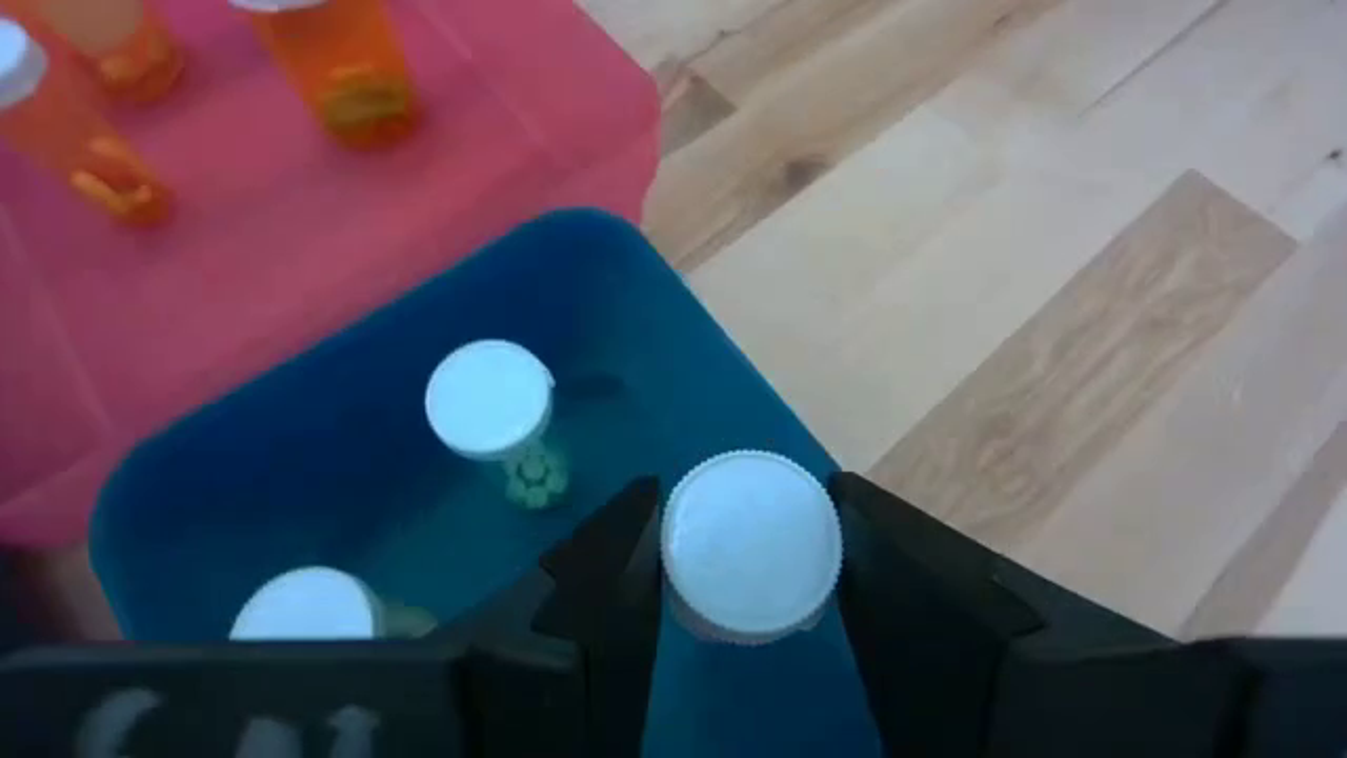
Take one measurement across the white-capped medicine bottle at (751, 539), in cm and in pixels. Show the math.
Actual size ~ 2.6 cm
Edges: (751, 451), (751, 645)
Size in the image = 645 - 451 = 194 px
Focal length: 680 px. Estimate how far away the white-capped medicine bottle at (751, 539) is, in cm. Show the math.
Depth = focal length * actual size / size in the image = 680 * 2.6 / 194 = 9.1 cm
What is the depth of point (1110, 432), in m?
0.217
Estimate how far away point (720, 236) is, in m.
0.241
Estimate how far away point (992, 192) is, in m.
0.253
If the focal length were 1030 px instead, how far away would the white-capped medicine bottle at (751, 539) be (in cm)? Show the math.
Depth = focal length * actual size / size in the image = 1030 * 2.6 / 194 = 13.8 cm
